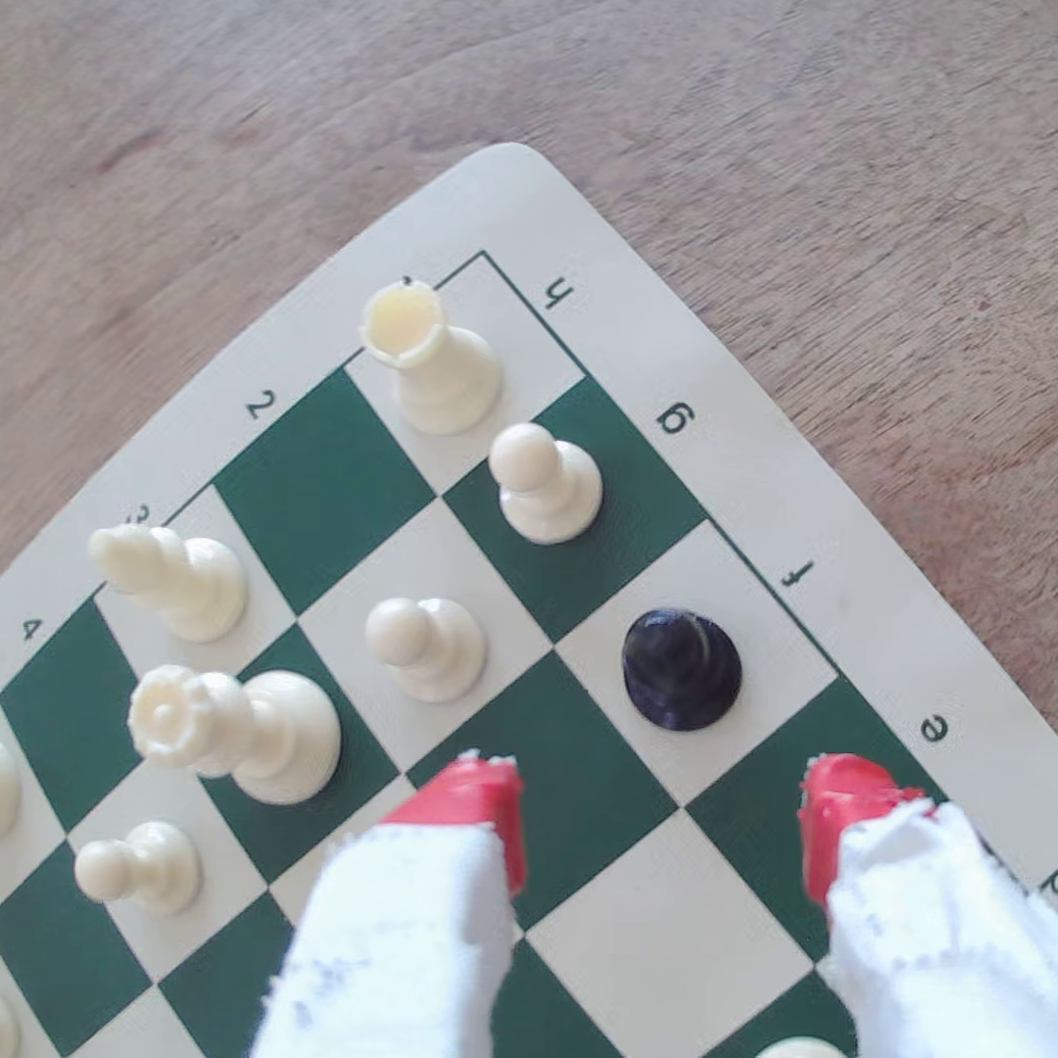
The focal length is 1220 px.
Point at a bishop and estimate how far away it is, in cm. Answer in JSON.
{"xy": [681, 667], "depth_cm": 20.6}
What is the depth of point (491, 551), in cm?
22.8
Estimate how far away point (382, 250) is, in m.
0.25
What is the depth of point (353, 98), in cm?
25.9
